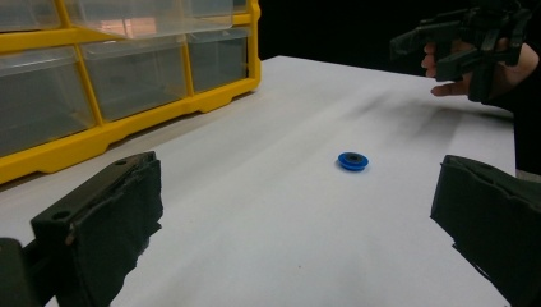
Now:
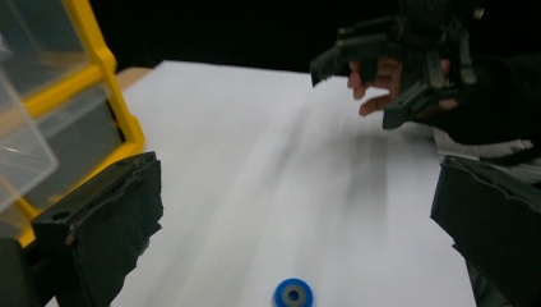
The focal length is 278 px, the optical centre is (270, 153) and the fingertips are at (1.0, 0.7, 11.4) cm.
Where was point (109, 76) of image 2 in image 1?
[254, 23]
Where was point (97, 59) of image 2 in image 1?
[251, 10]
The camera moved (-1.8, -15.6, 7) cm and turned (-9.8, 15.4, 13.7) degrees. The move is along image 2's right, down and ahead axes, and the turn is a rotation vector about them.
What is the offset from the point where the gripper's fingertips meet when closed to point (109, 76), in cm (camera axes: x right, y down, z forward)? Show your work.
Same point in image 1: (254, 23)
Lens distortion: small
Without the rotation = (254, 23) rotated by (9.8, -15.4, -13.7) degrees = (127, -34)
Shift in y = -34 - 76 = -110 px
Pixels from centre = -34 - 153 = -187 px
Depth = (focal length * move down - pixels from centre * move ahead) / shift = (278 * (-15.6) - (-187) * 7) / (-110) = (-4336.8 - (-1309)) / (-110) = -3027.8 / (-110) = 27.5 cm
Right of the camera ~ -16.1 cm
Down from the camera ~ -7.8 cm
From the fingertips = (right, down, depth) - fingertips = (-16.1, -7.8, 27.5) - (1.0, 0.7, 11.4) = (-17.1, -8.5, 16.1) cm
Between the fingers? no
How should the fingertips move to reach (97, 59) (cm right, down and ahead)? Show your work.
Same point in image 1: (251, 10)
Lens distortion: small
Without the rotation = (251, 10) rotated by (9.8, -15.4, -13.7) degrees = (118, -51)
Shift in y = -51 - 59 = -110 px
Pixels from centre = -51 - 153 = -204 px
Depth = (focal length * move down - pixels from centre * move ahead) / shift = (278 * (-15.6) - (-204) * 7) / (-110) = (-4336.8 - (-1428)) / (-110) = -2908.8 / (-110) = 26.4 cm
Right of the camera ~ -16.6 cm
Down from the camera ~ -9.1 cm
From the fingertips = (right, down, depth) - fingertips = (-16.6, -9.1, 26.4) - (1.0, 0.7, 11.4) = (-17.6, -9.8, 15.0) cm
Between the fingers? no
